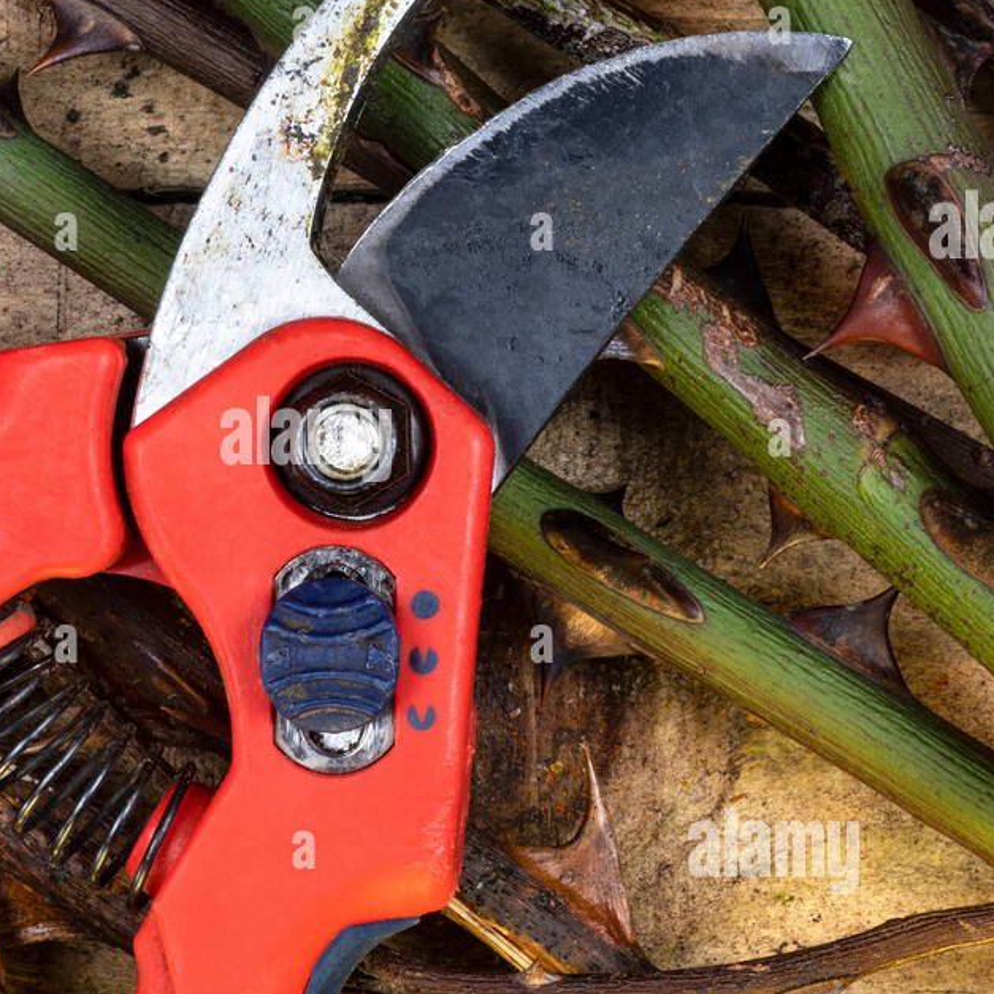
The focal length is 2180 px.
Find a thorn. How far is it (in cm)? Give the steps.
Pixel: (588, 871)
Edges: (587, 763), (615, 948)
Span in the image = sqrt((615 - 587)**2 + (948 - 763)**2) = 187 px
True span ~ 2.2 cm
Depth = focal length * true span / span in the image = 2180 * 2.2 / 187 = 25.6 cm
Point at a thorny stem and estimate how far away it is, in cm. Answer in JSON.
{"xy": [809, 961], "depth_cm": 24.3}
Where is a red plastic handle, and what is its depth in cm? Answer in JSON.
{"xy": [270, 802], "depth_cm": 22.0}
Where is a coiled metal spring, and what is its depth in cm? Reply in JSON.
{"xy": [53, 750], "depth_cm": 23.6}
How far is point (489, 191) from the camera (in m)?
0.22
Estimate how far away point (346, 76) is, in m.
0.22
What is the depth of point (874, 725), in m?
0.25
